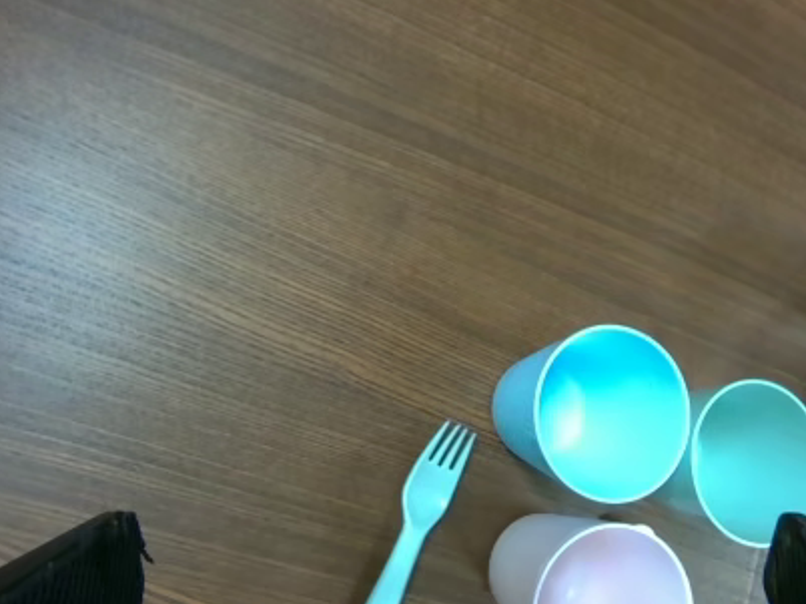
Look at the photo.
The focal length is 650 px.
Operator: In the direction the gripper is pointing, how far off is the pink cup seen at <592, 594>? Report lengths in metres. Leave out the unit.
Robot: 0.136
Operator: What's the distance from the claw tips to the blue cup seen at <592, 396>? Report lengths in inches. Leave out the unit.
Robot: 10.5
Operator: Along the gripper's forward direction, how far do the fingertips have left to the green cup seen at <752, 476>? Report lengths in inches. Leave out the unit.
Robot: 7.6
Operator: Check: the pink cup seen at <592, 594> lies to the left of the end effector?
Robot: no
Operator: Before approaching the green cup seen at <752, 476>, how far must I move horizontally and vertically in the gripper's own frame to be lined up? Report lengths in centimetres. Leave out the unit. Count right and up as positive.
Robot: 15.1, -14.9
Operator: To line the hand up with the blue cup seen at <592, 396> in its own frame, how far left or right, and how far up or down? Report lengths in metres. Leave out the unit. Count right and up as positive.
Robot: 0.072, -0.122
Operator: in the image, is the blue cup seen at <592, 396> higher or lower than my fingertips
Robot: higher
